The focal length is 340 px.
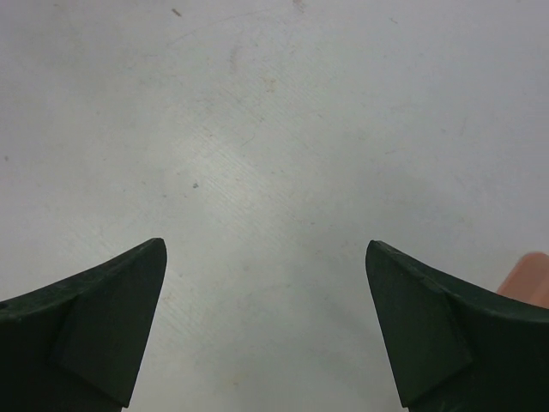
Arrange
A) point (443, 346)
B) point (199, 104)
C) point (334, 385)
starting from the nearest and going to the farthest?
point (443, 346), point (334, 385), point (199, 104)

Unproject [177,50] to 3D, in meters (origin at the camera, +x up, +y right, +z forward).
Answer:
(0.158, -0.098, 0.343)

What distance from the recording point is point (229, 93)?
0.34 m

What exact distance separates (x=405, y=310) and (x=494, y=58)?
0.37 metres

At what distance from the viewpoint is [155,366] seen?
30.6cm

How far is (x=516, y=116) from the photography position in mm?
349

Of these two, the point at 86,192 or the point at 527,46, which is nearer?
the point at 86,192

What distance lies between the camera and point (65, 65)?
336mm

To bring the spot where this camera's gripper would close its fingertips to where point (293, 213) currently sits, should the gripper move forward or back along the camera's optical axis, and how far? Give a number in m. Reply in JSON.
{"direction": "forward", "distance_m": 0.179}

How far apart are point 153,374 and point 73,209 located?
0.17 meters

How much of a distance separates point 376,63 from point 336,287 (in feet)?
0.77

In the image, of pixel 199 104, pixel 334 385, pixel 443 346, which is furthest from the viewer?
pixel 199 104

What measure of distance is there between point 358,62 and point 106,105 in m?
0.26

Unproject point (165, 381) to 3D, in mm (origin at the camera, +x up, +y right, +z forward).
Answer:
(-161, -98, 305)

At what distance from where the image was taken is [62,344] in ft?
0.25

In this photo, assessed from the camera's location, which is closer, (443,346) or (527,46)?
(443,346)

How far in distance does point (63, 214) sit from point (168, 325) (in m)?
0.15

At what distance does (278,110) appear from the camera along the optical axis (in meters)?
0.34

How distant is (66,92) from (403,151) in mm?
343

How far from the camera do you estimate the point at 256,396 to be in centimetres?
30.7

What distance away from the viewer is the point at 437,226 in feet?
1.09

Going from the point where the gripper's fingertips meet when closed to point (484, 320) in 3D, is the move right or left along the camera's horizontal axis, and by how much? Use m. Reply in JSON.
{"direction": "right", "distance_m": 0.046}

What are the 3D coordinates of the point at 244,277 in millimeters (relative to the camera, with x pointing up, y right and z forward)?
(-69, -26, 319)

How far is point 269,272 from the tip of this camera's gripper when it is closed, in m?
0.18

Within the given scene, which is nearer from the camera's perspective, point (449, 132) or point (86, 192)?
point (86, 192)

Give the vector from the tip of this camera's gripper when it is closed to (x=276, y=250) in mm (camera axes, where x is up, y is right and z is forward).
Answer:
(-25, 7, 174)

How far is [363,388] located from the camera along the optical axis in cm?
31.1
